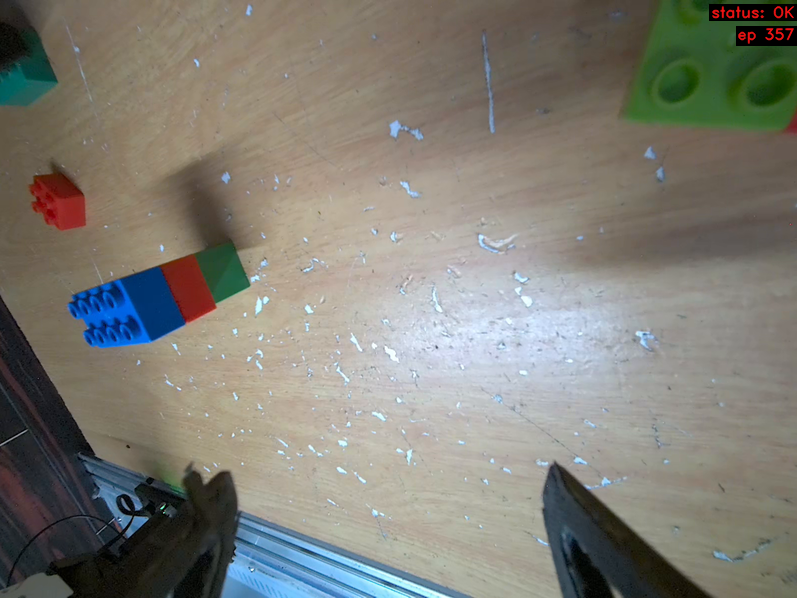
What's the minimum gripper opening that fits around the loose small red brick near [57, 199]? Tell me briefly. Approximately 4.5 cm.
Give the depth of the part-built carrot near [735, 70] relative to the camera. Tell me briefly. Approximately 7.3 cm.
